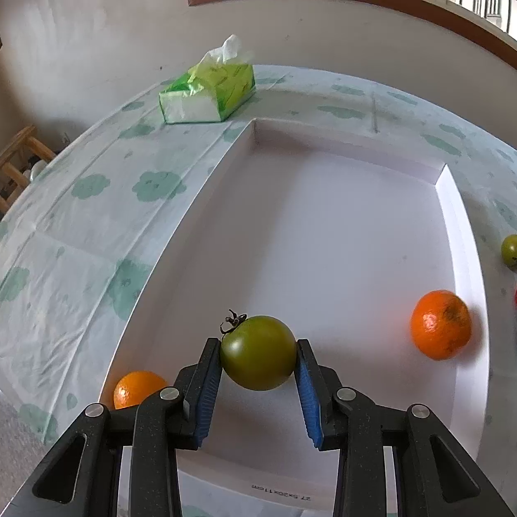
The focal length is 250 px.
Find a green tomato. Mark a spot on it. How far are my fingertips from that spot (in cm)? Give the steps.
Where the fingertips would meet: at (256, 345), depth ≈ 13.1 cm
Green tomato: at (257, 352), depth ≈ 10.2 cm
Ahead = object depth - fingertip depth = 10.2 - 13.1 = -2.9 cm
Right of the fingertips ≈ 0.1 cm
Down from the fingertips ≈ -0.5 cm
Total distance = sqrt(ahead^2 + right^2 + down^2) = sqrt((-2.9)^2 + 0.1^2 + (-0.5)^2) = 2.9 cm
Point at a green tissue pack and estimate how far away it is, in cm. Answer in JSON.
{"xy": [210, 95], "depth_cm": 25.0}
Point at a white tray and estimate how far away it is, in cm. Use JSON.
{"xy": [462, 231], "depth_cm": 15.5}
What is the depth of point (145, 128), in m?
0.299
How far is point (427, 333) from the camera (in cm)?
11.5
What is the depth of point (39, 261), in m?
0.192
